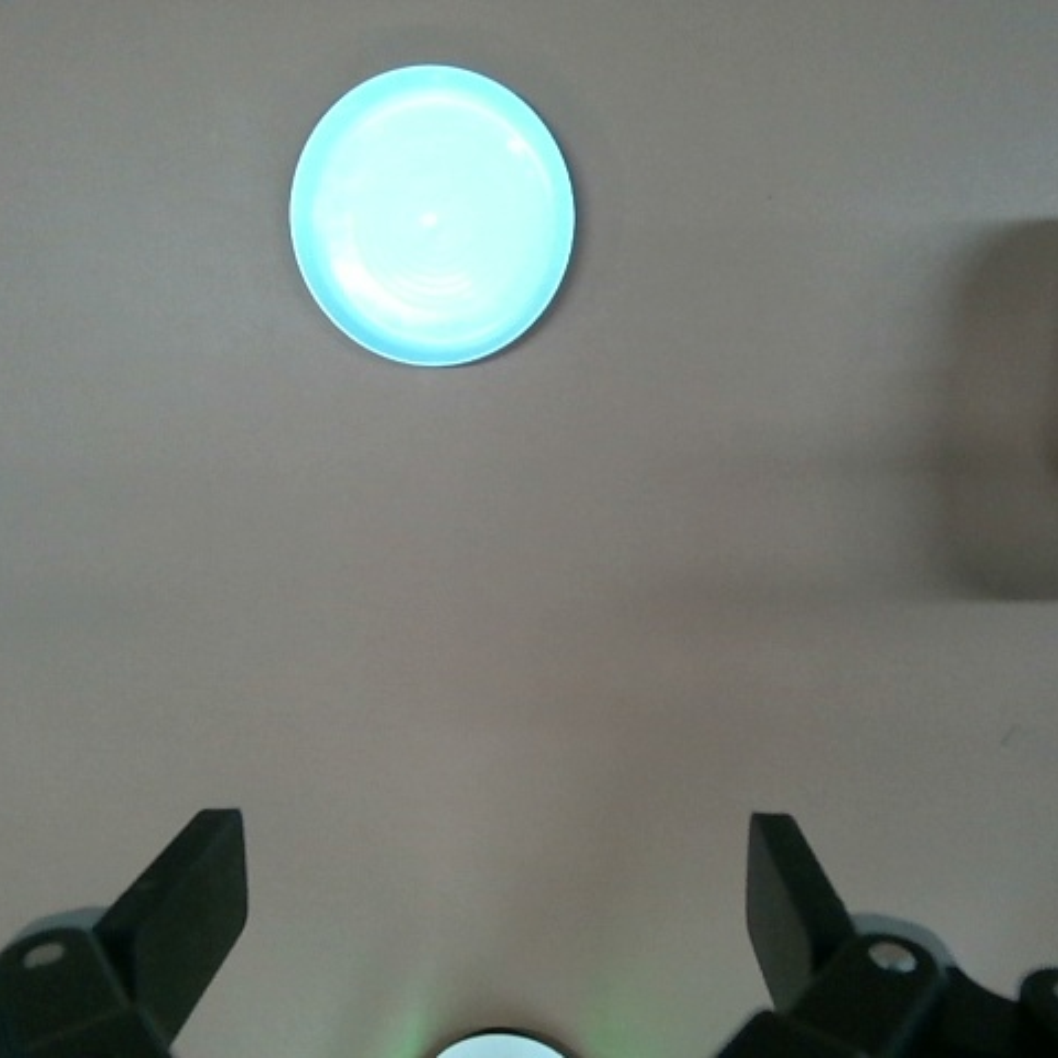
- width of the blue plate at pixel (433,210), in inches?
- Around 7.3 in, I'd say.
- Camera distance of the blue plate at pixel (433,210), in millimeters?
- The blue plate at pixel (433,210) sits about 562 mm away.
